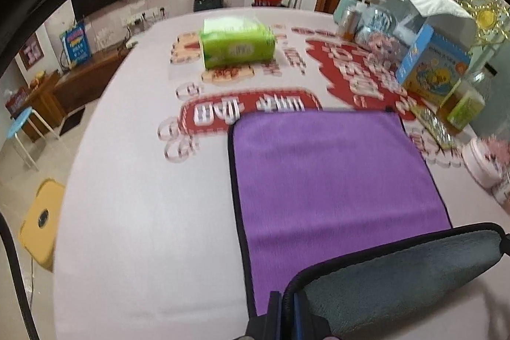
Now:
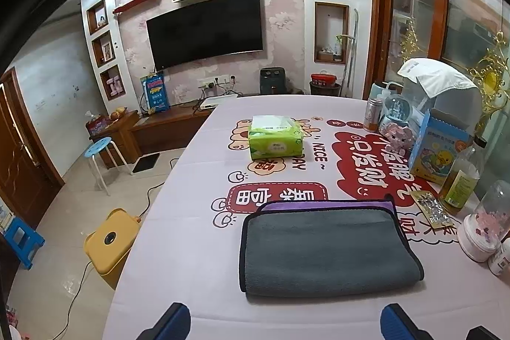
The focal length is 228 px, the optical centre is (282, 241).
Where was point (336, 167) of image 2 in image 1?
[320, 73]
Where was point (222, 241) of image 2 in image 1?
[184, 179]
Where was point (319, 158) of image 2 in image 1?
[296, 63]
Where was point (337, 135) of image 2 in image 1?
[308, 42]
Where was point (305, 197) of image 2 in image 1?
[291, 104]
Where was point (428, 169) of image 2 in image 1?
[422, 84]
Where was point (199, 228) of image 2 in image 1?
[145, 168]
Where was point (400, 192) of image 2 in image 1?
[399, 105]
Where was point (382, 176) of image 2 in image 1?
[375, 86]
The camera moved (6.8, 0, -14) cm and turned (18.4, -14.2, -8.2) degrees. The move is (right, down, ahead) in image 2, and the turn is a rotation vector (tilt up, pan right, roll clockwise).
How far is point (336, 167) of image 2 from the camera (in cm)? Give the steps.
In image 1: (320, 73)
Lens distortion: too large to triangulate
Estimated depth ≈ 53.3 cm
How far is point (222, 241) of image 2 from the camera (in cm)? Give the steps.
In image 1: (184, 179)
Lens distortion: too large to triangulate
Estimated depth ≈ 41.1 cm
